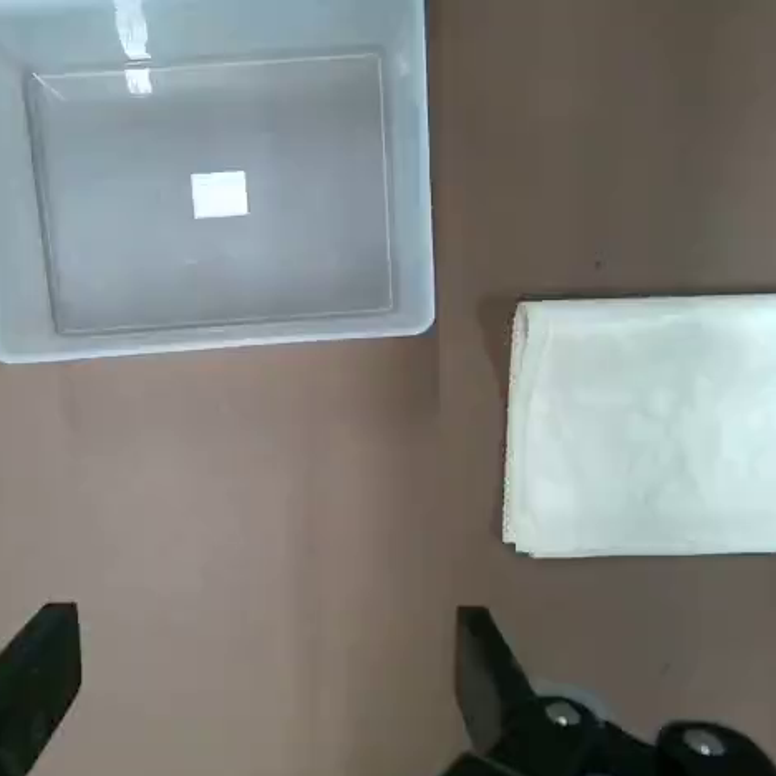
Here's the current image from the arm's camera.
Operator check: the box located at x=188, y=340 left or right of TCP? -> The lateral correction needed for the box located at x=188, y=340 is to the left.
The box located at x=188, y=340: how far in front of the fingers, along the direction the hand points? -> In the gripper's forward direction, the gap from the tips to the box located at x=188, y=340 measures 0.330 meters.
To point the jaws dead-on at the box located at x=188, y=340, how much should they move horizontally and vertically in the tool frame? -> In the gripper's own frame, pointing the fingers straight at the box located at x=188, y=340 calls for a shift of 0.085 meters left and 0.058 meters up.
